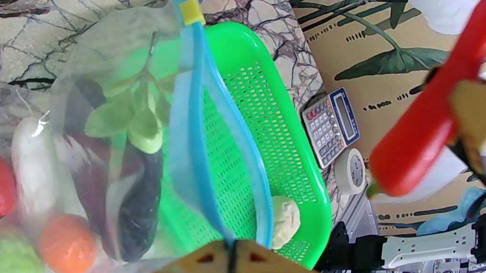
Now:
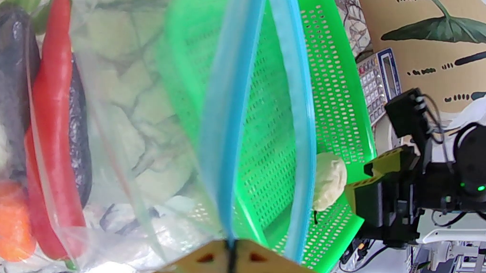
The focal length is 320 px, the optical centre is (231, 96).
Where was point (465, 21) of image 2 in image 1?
[416, 50]
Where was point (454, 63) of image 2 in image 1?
[409, 92]
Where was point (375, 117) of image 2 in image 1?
[331, 156]
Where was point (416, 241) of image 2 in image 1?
[382, 268]
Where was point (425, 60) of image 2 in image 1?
[379, 94]
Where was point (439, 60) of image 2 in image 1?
[393, 92]
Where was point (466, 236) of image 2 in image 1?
[433, 256]
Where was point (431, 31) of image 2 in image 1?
[382, 65]
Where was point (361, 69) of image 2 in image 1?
[313, 113]
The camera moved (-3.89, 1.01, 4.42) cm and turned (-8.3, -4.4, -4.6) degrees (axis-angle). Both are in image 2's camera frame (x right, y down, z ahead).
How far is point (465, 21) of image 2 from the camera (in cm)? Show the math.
In image 1: (416, 50)
Lens distortion: too large to triangulate
Estimated depth ≈ 56.5 cm
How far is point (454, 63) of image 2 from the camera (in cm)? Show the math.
In image 1: (409, 92)
Lens distortion: too large to triangulate
Estimated depth ≈ 62.1 cm
